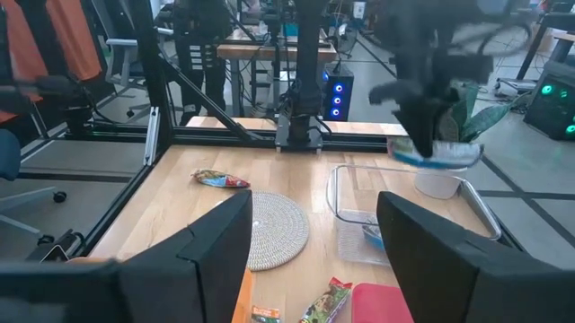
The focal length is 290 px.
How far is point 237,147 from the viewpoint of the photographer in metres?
0.774

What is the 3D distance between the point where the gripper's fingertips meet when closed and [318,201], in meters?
0.498

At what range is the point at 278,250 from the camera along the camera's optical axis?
19.00 inches

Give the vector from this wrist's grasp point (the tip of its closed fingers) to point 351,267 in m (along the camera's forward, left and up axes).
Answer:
(0.356, -0.093, -0.153)

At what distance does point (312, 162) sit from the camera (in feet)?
2.365

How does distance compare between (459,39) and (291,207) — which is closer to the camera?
(459,39)

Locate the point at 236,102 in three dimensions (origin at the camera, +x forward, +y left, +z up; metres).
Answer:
(2.148, 0.367, 0.425)

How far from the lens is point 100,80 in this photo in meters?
3.073

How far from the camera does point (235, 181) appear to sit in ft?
2.073

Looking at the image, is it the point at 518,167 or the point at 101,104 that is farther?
the point at 101,104

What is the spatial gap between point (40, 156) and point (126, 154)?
61.7 centimetres

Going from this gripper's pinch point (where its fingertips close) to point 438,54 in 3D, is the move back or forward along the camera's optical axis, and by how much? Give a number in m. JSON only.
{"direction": "forward", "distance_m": 0.259}

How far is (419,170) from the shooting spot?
0.636 metres

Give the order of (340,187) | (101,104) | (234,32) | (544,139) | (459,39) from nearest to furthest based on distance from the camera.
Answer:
(459,39) < (340,187) < (234,32) < (544,139) < (101,104)

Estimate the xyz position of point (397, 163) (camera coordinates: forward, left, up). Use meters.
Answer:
(0.728, -0.277, -0.008)

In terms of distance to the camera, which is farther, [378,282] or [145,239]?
[145,239]

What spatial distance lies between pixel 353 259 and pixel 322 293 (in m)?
0.083

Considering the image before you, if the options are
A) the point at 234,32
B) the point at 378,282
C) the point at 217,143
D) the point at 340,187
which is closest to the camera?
the point at 378,282

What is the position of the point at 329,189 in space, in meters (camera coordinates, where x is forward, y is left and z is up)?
(0.633, -0.092, -0.063)

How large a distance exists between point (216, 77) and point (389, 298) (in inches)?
74.51

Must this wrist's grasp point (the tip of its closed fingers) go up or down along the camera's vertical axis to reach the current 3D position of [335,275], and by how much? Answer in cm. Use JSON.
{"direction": "down", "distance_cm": 16.0}

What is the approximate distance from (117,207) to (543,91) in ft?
11.608

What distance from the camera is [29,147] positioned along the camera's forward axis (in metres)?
2.266

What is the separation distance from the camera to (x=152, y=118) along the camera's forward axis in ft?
2.374

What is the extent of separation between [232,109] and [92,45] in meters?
1.941

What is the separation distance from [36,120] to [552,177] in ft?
12.898

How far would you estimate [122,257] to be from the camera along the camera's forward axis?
0.469 metres
